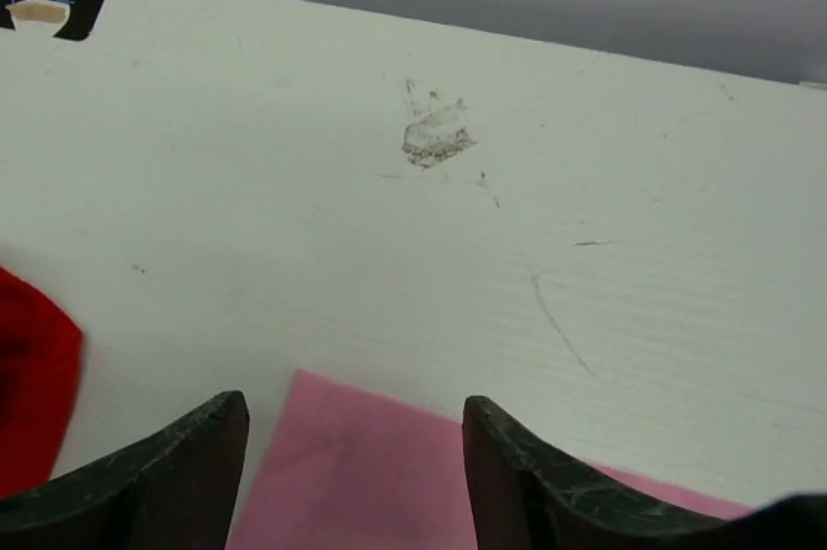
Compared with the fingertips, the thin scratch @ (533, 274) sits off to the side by 2.5 inches right.
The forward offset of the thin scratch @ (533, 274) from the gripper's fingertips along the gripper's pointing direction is 2.6 inches.
